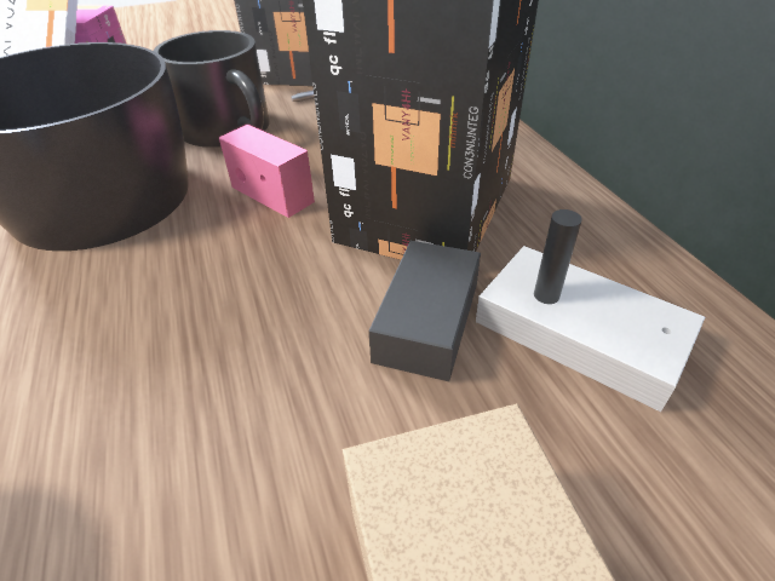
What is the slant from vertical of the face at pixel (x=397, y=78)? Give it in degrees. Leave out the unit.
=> 0
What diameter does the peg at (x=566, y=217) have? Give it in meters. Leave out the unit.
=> 0.013
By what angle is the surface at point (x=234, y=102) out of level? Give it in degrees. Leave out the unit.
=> 90
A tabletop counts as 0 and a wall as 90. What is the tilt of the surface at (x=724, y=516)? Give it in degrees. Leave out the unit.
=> 0
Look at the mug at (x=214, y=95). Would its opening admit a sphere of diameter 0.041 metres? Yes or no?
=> yes
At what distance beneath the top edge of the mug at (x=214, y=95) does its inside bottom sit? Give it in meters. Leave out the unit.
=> 0.063
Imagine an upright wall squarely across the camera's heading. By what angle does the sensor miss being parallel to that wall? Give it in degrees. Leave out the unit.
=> 43
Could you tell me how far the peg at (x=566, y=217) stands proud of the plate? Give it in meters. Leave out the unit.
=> 0.047
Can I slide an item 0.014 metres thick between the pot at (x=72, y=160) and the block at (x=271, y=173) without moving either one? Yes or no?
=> yes
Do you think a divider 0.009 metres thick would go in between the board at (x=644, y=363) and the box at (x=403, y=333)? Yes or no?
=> no
